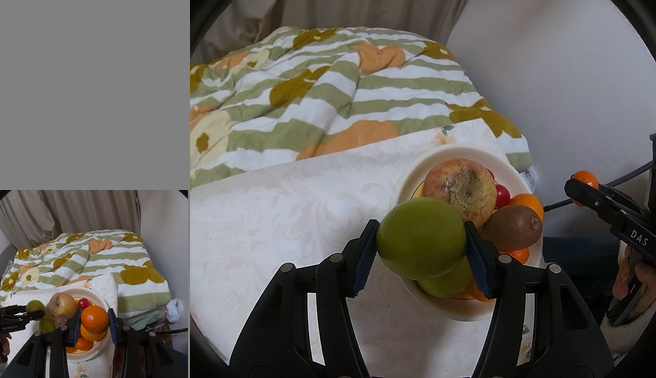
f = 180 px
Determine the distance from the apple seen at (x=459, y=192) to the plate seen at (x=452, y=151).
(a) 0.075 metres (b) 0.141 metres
a
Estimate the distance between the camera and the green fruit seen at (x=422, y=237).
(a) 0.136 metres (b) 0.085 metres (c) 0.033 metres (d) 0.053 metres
b
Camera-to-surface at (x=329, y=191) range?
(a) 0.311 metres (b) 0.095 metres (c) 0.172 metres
c
